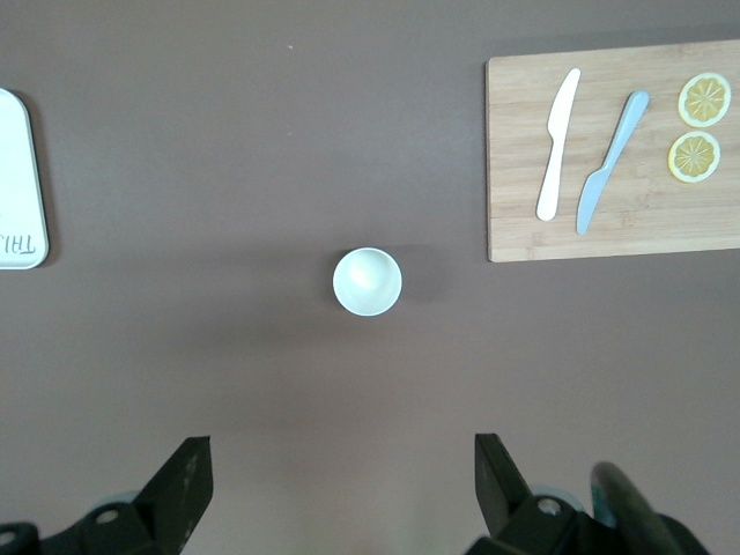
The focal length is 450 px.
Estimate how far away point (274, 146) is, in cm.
54.8
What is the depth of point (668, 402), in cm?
60.3
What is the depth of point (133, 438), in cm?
62.9
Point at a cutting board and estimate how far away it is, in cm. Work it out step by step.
Location: (649, 213)
Edge pixels: (609, 50), (620, 255)
Apparent size = sqrt((620 - 609)^2 + (255 - 50)^2) = 205 px
True size: about 24.0 cm
Distance = focal length * true size / apparent size = 450 * 24.0 / 205 = 52.7 cm
